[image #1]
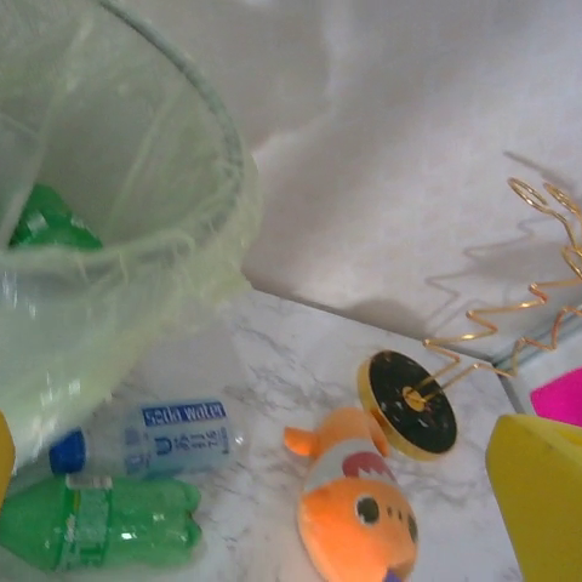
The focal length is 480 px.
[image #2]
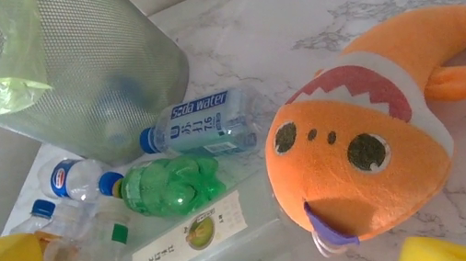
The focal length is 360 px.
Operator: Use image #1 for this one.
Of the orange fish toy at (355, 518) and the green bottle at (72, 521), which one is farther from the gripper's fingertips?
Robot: The orange fish toy.
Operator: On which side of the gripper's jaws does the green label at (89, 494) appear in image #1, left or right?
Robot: Left.
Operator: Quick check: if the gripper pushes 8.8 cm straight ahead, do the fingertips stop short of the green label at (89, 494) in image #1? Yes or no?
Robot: Yes.
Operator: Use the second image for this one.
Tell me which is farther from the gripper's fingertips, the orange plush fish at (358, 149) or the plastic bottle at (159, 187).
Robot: The plastic bottle.
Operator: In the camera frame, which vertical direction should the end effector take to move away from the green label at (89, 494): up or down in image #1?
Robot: Up.
